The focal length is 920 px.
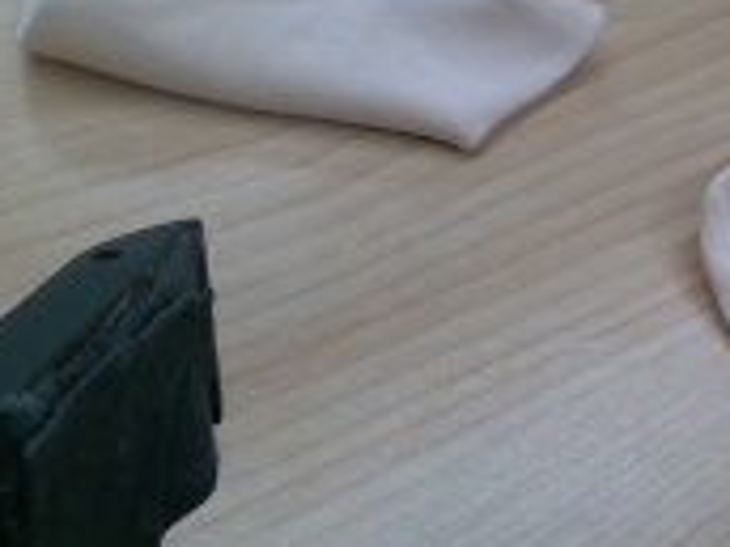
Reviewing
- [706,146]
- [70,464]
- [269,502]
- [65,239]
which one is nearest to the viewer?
[70,464]

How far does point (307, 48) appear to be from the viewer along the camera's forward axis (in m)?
0.182

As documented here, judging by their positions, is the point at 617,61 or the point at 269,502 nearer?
the point at 269,502

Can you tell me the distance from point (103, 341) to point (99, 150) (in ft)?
0.357

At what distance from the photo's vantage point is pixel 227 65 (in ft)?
0.593

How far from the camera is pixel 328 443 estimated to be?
0.142 m

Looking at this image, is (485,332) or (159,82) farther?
(159,82)

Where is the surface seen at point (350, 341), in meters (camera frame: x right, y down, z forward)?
(-0.002, 0.011, 0.154)

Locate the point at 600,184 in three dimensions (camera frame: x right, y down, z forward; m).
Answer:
(0.047, -0.018, 0.178)

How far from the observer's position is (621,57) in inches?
8.04

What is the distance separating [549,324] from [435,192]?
36mm

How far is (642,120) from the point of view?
191mm

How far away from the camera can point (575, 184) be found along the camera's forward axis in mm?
178

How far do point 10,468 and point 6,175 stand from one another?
0.118 m

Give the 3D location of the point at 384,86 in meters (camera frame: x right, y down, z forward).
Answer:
(0.004, -0.036, 0.181)

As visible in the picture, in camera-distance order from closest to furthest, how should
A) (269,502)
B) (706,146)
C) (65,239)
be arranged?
(269,502) < (65,239) < (706,146)

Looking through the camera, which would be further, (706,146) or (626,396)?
(706,146)

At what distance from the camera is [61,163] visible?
17.7cm

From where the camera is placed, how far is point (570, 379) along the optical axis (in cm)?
15.0

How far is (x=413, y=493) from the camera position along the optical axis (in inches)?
5.40

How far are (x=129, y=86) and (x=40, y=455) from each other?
5.29 inches

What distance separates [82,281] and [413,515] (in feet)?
0.224

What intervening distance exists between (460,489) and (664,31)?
12.9 cm
